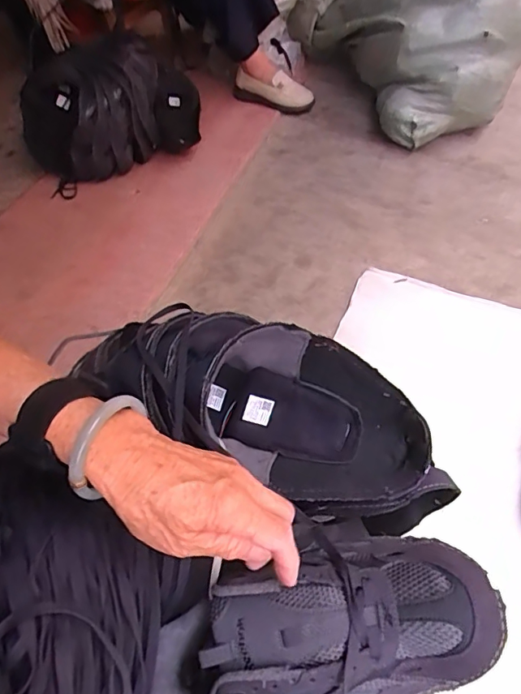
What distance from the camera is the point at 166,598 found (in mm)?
373

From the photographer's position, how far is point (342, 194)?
1.224 metres

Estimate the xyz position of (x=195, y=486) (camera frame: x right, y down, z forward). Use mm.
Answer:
(-38, 83, 291)

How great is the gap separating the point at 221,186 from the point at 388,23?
1.838 ft

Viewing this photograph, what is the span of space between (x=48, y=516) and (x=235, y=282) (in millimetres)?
745

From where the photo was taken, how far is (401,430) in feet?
1.612

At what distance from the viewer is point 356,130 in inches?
54.01

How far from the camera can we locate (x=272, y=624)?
0.323 m

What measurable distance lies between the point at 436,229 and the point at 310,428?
780 millimetres

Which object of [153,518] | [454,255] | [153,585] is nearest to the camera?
[153,518]

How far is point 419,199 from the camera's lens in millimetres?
1153

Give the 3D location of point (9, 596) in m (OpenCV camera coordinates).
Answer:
(-0.152, 0.152, 0.305)

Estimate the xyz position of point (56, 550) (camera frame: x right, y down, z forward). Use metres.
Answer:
(-0.133, 0.133, 0.326)

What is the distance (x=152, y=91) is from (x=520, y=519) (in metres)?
1.233

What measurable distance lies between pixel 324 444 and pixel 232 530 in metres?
0.214

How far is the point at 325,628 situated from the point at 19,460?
0.263 m

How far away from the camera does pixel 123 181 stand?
127.2 cm

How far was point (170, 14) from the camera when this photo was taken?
1.690 m

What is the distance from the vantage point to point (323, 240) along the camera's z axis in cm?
108.9

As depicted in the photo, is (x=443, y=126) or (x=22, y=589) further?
(x=443, y=126)

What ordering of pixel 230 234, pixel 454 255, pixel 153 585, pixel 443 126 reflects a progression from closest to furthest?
pixel 153 585
pixel 454 255
pixel 230 234
pixel 443 126

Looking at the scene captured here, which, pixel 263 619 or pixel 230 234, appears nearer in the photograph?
pixel 263 619

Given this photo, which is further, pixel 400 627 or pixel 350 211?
pixel 350 211
